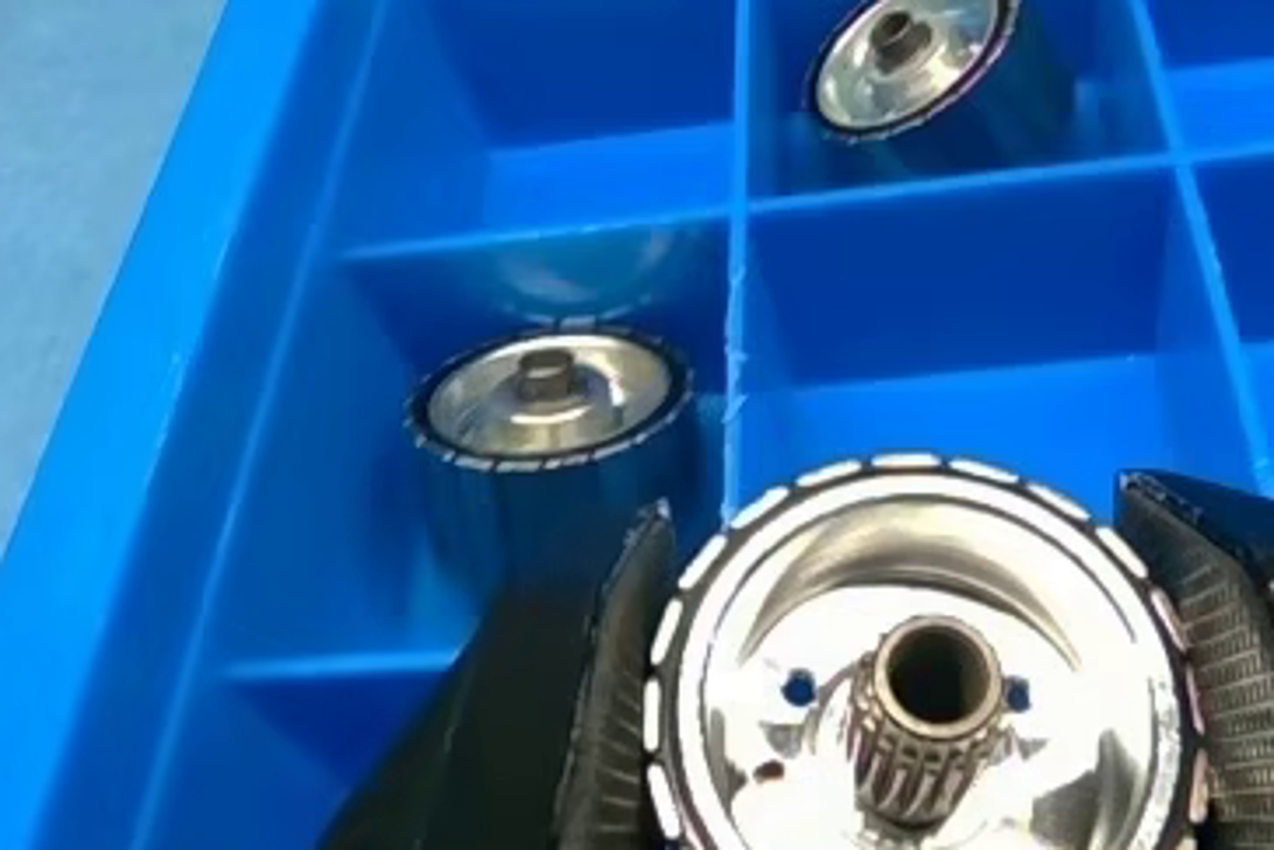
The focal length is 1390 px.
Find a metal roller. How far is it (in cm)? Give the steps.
Pixel: (929, 771)
Edges: (649, 789), (1186, 691)
Size in pixels = sqrt((1186 - 649)^2 + (789 - 691)^2) = 546 px
Actual size ≈ 3.5 cm
Distance from the camera = focal length * actual size / size in pixels = 1390 * 3.5 / 546 = 8.9 cm
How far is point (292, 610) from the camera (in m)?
0.136
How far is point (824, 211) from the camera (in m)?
0.161
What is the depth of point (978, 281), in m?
0.170
